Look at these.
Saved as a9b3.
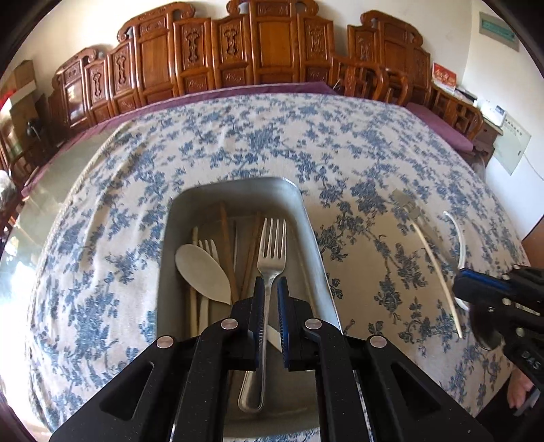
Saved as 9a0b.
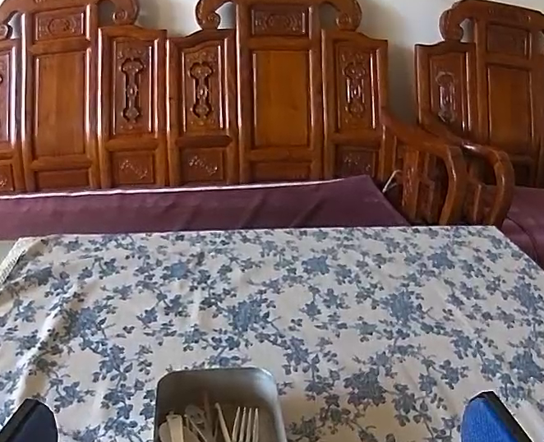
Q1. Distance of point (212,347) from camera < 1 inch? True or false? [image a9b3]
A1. false

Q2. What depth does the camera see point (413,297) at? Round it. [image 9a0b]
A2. 30 inches

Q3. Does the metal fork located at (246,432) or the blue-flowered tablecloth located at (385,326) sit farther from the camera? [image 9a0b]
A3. the blue-flowered tablecloth

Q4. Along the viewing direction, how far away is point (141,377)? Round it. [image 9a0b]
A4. 22 inches

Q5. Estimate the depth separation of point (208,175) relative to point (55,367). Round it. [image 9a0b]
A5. 39 inches

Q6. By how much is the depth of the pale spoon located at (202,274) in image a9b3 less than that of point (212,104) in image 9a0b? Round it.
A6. 54 inches

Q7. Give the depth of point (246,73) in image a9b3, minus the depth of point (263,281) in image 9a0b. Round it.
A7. 5 inches

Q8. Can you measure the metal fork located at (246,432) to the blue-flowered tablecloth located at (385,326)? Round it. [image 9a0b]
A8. 11 inches

